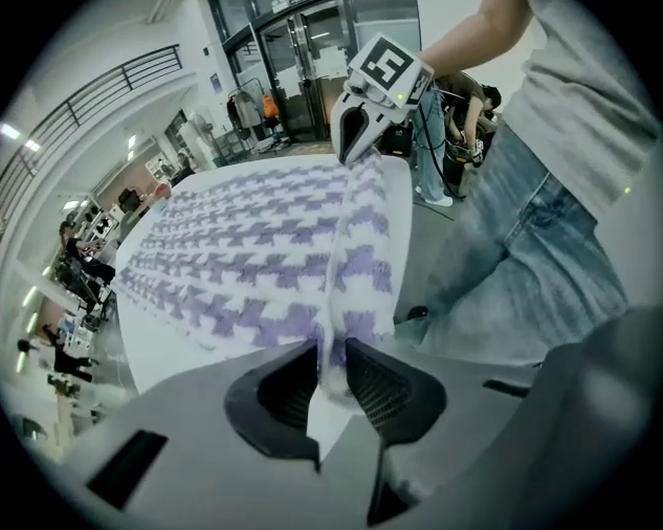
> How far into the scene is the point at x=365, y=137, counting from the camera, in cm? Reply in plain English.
The point at x=365, y=137 has a depth from the camera of 19.4 centimeters.
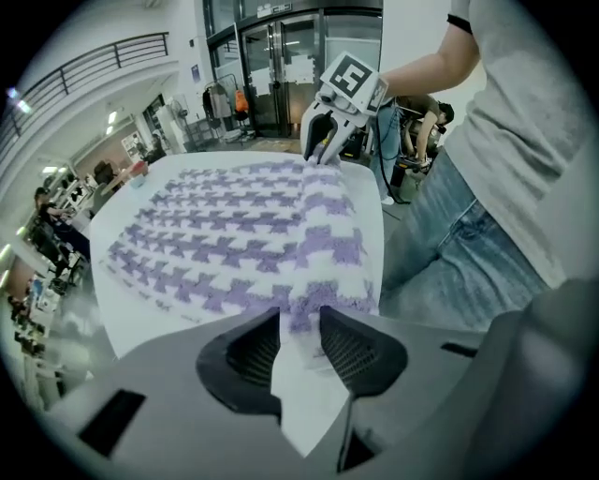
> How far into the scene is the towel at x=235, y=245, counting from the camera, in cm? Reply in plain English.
The towel at x=235, y=245 has a depth from the camera of 19.4 centimeters.
